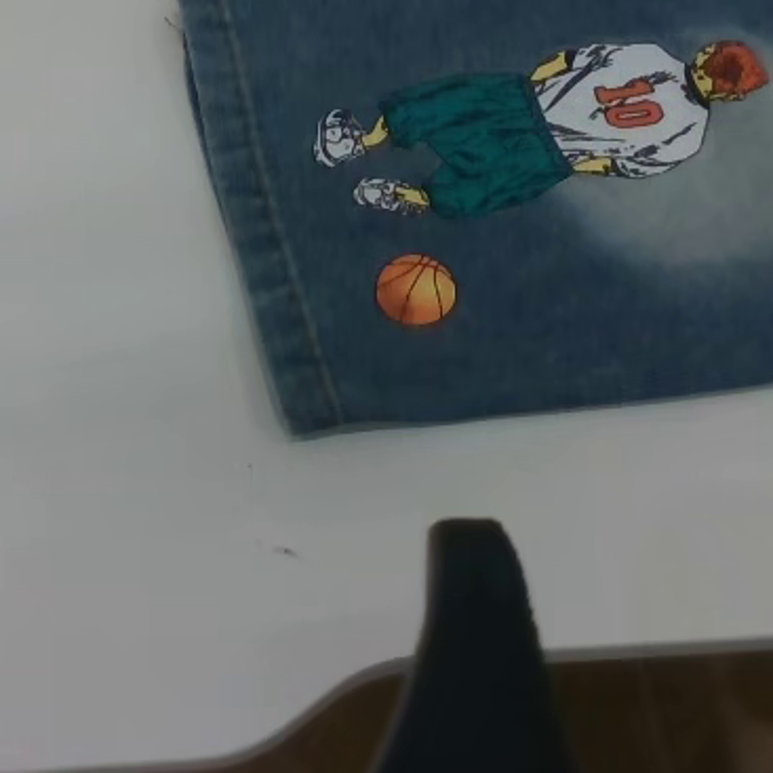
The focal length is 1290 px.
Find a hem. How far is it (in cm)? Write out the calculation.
Location: (215, 72)
Edges: (223, 216), (273, 202)
Size in the image = sqrt((273 - 223)**2 + (216 - 202)**2) = 52 px
Real size ~ 1.8 cm
Distance from the camera = focal length * real size / size in the image = 1290 * 1.8 / 52 = 44.7 cm
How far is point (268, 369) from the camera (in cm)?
40.8
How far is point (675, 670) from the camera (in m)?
0.370
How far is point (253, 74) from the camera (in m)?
0.469
